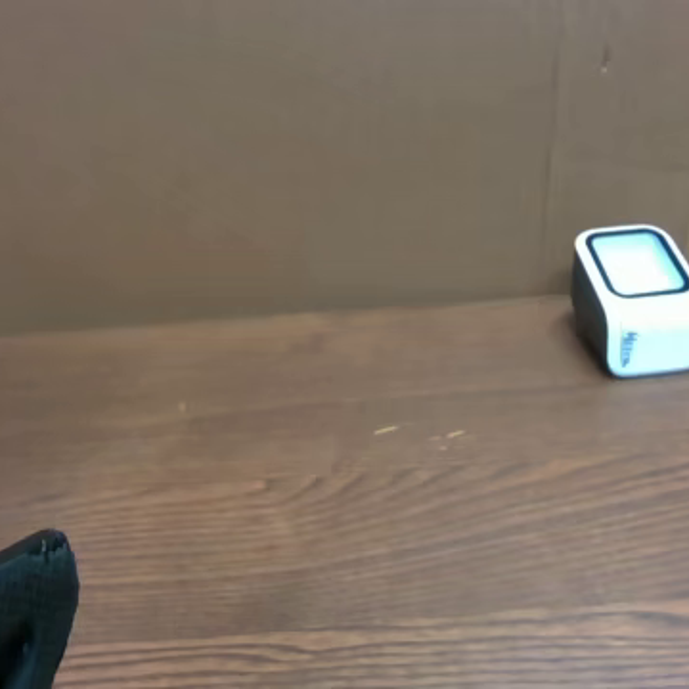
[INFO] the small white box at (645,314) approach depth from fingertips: 15 inches
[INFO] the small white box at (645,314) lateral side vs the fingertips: Right
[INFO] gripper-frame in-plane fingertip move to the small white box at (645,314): 8 inches to the right, then 5 inches down
